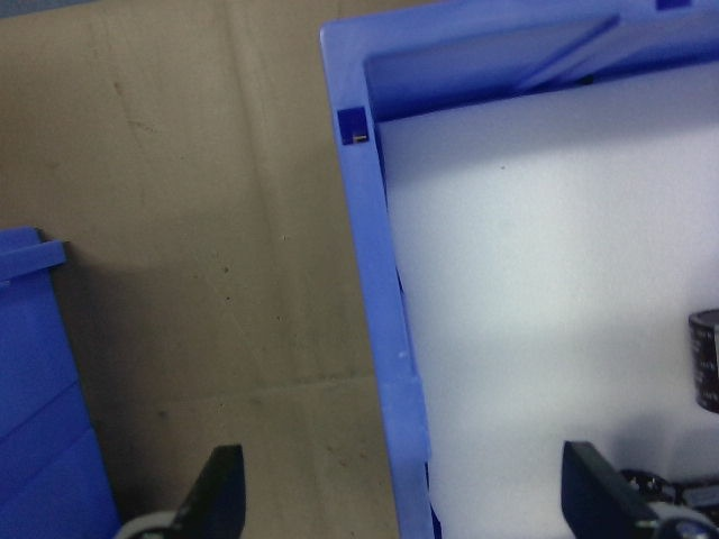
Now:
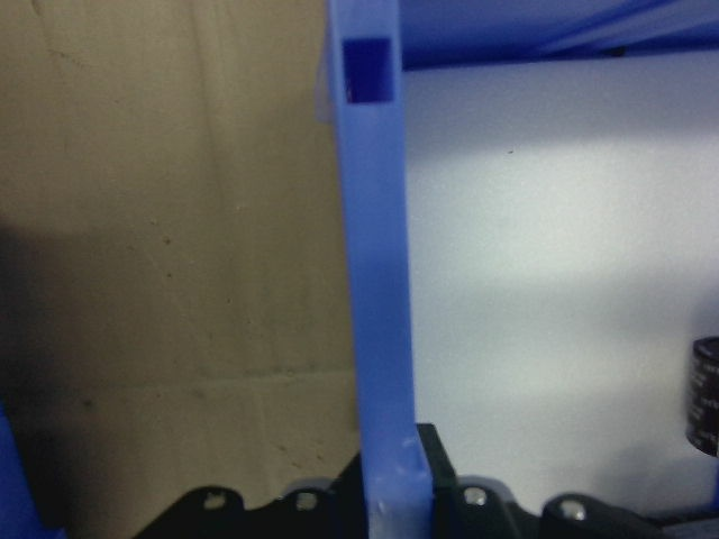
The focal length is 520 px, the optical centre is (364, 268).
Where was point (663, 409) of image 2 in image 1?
[672, 382]
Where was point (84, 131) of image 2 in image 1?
[157, 183]
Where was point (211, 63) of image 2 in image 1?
[255, 120]
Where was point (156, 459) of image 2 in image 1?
hidden
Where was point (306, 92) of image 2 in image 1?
[331, 135]
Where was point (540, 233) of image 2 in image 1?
[538, 232]
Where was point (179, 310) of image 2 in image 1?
[237, 326]
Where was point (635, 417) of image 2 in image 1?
[647, 391]
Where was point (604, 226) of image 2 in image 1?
[592, 221]
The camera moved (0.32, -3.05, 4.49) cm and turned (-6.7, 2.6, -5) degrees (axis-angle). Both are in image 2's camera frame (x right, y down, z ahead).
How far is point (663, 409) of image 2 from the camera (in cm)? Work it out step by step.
Match in image 1: (672, 382)
Lens distortion: small
Without the rotation = (672, 382) rotated by (6.7, -2.6, 5) degrees = (627, 342)
Disparity in y = 342 − 409 = -67 px
Pixels from centre = 342 − 268 = 74 px
Depth = (focal length × move down − pixels from centre × move ahead) ÷ disparity = (520 × (-3.05) − 74 × 4.49) ÷ (-67) = (-1586 − 332.26) ÷ (-67) = -1918.26 ÷ (-67) = 28.6 cm
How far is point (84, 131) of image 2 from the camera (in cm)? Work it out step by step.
Match in image 1: (157, 183)
Lens distortion: small
Without the rotation = (157, 183) rotated by (6.7, -2.6, 5) degrees = (134, 97)
Disparity in x = 134 − 84 = 50 px
Pixels from centre = 134 − 364 = -230 px
Depth = (focal length × move right − pixels from centre × move ahead) ÷ disparity = (520 × 0.32 − (-230) × 4.49) ÷ 50 = (166.4 − (-1032.7)) ÷ 50 = 1199.1 ÷ 50 = 24.0 cm
